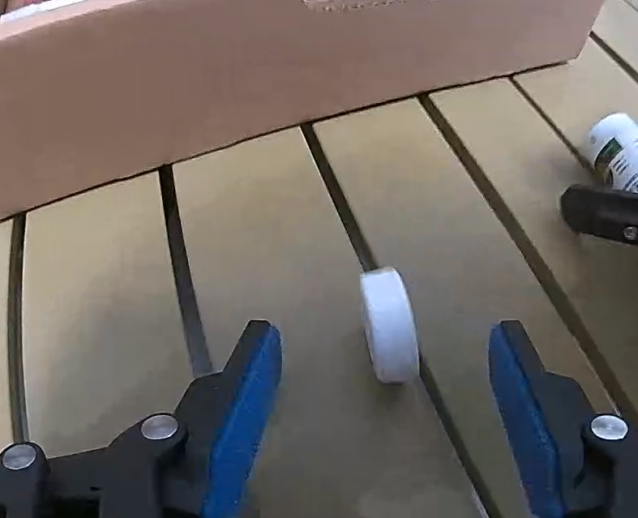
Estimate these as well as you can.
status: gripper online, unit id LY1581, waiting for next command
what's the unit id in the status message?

the unit id is LY1581.

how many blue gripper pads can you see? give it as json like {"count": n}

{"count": 2}

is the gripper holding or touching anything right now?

no, its jaws are open and not touching anything.

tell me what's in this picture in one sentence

a gripper with black jaws and blue pads is open around a white round object standing on its edge on a tan slatted surface, with a cardboard box behind it and part of a white container off to the right.

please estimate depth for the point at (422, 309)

Somewhere near 0.150 m.

